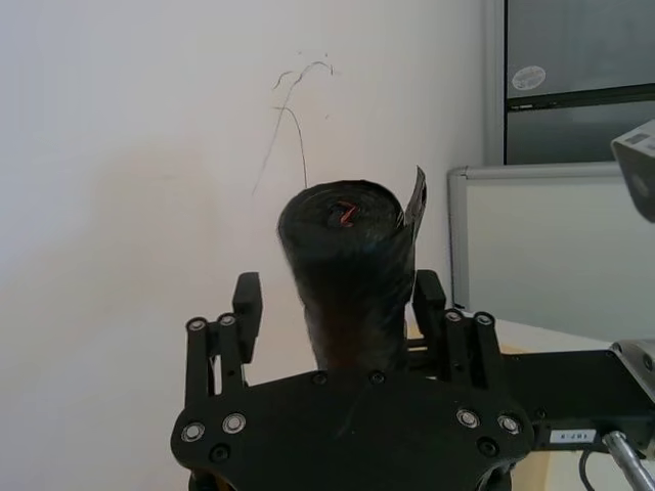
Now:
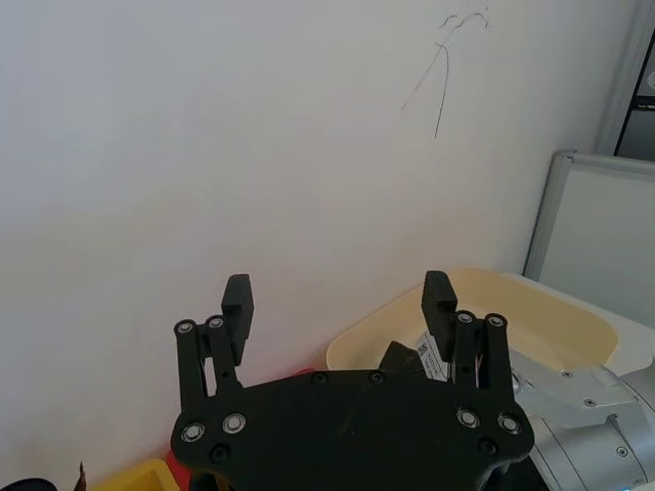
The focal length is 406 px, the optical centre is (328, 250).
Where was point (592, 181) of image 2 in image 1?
[490, 194]
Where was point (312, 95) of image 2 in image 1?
[109, 220]
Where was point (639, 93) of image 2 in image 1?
[508, 96]
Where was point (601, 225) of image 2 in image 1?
[511, 236]
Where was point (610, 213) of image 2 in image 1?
[516, 222]
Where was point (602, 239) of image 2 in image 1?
[516, 249]
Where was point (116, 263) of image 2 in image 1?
out of view
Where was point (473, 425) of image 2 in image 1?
on the gripper
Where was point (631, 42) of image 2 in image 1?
[488, 52]
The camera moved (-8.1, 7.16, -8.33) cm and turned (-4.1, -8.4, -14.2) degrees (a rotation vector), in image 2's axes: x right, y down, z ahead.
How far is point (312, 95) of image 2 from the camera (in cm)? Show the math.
In image 1: (109, 220)
Lens distortion: small
With the camera's turn undone = (109, 220) rotated by (4.1, 8.4, 14.2) degrees = (195, 150)
Shift in x = 195 - 312 = -117 px
Pixels from centre = 195 - 328 = -133 px
Depth = (focal length * move right - pixels from centre * move ahead) / shift = (406 * (-8.1) - (-133) * (-8.33)) / (-117) = (-3288.6 - 1107.89) / (-117) = -4396.49 / (-117) = 37.6 cm
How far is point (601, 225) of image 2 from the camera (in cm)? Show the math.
In image 1: (511, 236)
Lens distortion: small
With the camera's turn undone = (511, 236) rotated by (4.1, 8.4, 14.2) degrees = (589, 262)
Shift in y = 262 - 225 = 37 px
Pixels from centre = 262 - 250 = 12 px
Depth = (focal length * move down - pixels from centre * move ahead) / shift = (406 * 7.16 - 12 * (-8.33)) / 37 = (2906.96 - (-99.96)) / 37 = 3006.92 / 37 = 81.3 cm
